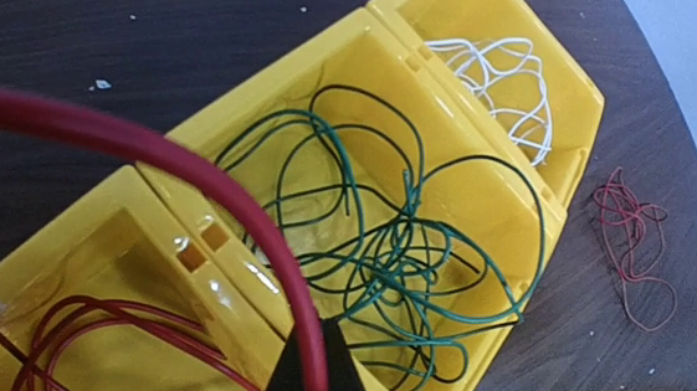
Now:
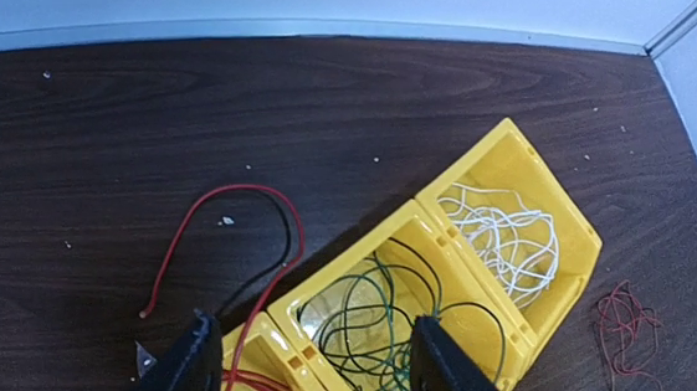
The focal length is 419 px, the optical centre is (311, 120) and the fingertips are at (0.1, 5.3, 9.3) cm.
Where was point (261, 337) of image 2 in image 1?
[126, 212]
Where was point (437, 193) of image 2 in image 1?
[396, 3]
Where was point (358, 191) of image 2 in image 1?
[279, 44]
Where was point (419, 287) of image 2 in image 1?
[382, 158]
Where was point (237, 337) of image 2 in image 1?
[83, 216]
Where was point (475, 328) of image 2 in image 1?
[477, 202]
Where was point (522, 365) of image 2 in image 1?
[547, 252]
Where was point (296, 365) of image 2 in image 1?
[193, 263]
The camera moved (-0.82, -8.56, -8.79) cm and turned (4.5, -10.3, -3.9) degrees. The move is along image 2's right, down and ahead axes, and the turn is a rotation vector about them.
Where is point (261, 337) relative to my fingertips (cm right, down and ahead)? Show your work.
In image 1: (126, 212)
Lens distortion: too large to triangulate
Estimated depth ≈ 20.8 cm
Right of the camera ≈ -2.8 cm
Down from the camera ≈ 11.9 cm
Offset = (right, down, depth) - fingertips = (-2.8, 11.9, 20.8) - (0.1, 5.3, 9.3) = (-2.9, 6.6, 11.5) cm
Between the fingers? no
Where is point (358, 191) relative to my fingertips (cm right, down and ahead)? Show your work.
In image 1: (279, 44)
Lens distortion: small
Without the rotation = (279, 44) rotated by (-4.5, 10.3, 3.9) degrees = (359, 78)
Shift in y = 78 - 191 = -113 px
Pixels from centre = 78 - 120 = -42 px
Depth = (focal length × move down - pixels from centre × move ahead) / shift = (419 × (-8.56) - (-42) × (-8.79)) / (-113) = (-3586.64 - 369.18) / (-113) = -3955.82 / (-113) = 35.0 cm
Right of the camera = (x - centre x) × depth / focal length = (358 - 311) × 35.0 / 419 = 3.9 cm
Down from the camera = (y - centre y) × depth / focal length = (191 - 120) × 35.0 / 419 = 5.9 cm
Offset = (right, down, depth) - fingertips = (3.9, 5.9, 35.0) - (0.1, 5.3, 9.3) = (3.8, 0.6, 25.7) cm
Between the fingers? no
